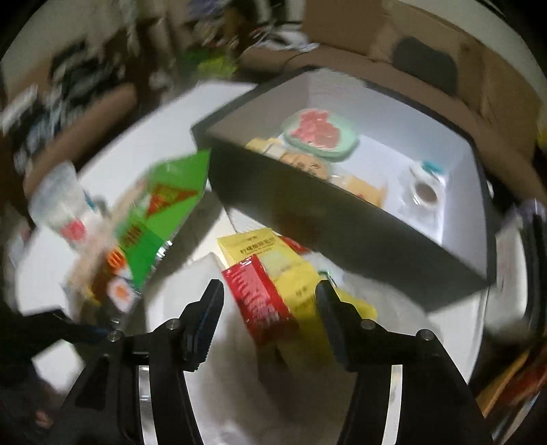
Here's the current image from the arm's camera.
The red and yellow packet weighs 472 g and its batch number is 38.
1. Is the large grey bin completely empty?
No, it holds some items.
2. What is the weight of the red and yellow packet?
472 g
3. Looking at this photo, what's the depth of the box at (341, 219) (cm)? Number only.
14.9
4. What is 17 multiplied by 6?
102
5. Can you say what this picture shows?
Two black gripper fingers reach toward red and yellow packaging on a cluttered white table, beside a grey open-topped bin with a few items in it and brown cushioned seating behind.
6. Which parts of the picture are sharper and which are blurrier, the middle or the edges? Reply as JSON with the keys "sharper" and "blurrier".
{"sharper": "middle", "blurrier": "edges"}
